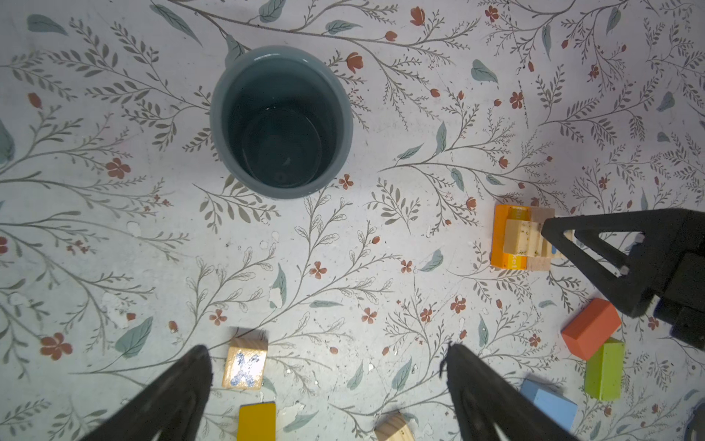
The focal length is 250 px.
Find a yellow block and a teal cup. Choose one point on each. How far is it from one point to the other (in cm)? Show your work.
Yellow block: pixel (258, 415), depth ≈ 20.5 cm
Teal cup: pixel (280, 106), depth ≈ 19.4 cm
Gap across the image ≈ 23.5 cm
Depth gap = 20.5 - 19.4 = 1.1 cm
Distance = √(gap across the image² + depth gap²) = √(23.5² + 1.1²) = 23.5 cm
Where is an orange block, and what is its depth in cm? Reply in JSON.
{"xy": [596, 323], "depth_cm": 26.6}
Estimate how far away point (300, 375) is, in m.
0.217
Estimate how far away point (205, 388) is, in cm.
9.0
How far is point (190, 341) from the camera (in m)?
0.198
